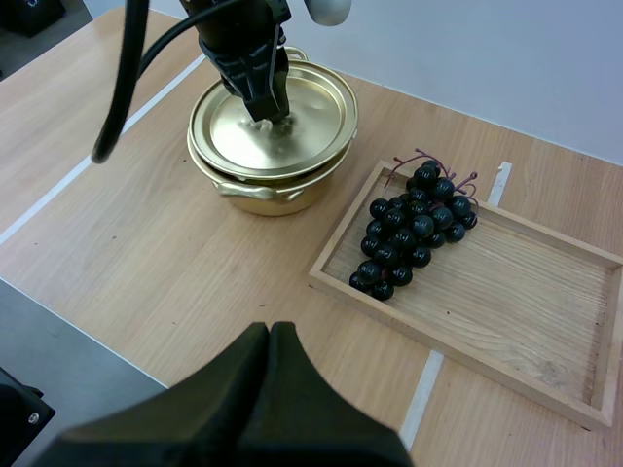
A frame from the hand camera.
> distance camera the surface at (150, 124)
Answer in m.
I'd say 0.488 m.
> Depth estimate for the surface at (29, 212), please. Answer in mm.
Around 418 mm.
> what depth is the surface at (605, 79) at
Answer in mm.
Depth: 384 mm.
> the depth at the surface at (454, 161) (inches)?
Roughly 17.8 in.
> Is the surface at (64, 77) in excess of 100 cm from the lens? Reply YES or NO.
NO
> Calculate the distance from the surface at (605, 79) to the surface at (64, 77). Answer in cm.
That's roughly 67.8 cm.
